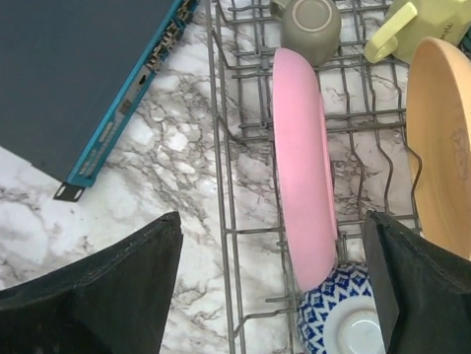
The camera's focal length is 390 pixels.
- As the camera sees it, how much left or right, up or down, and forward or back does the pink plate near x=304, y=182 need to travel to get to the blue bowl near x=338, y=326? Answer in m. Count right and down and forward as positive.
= 0.034, 0.130, 0.102
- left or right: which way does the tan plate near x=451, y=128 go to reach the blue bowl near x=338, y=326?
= left
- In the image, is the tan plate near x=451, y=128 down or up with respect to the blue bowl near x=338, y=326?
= up
